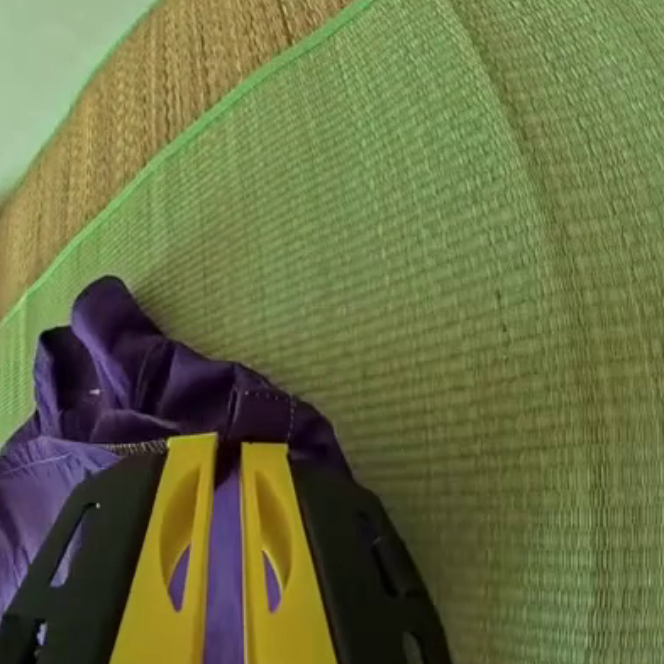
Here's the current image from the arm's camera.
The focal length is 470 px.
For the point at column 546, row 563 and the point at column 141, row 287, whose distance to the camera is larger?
The point at column 141, row 287.

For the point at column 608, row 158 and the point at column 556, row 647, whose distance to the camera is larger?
The point at column 608, row 158.

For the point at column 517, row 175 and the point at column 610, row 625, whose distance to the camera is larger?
The point at column 517, row 175.

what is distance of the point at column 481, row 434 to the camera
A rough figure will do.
21 cm.

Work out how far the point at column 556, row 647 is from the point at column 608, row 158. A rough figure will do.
22 cm.

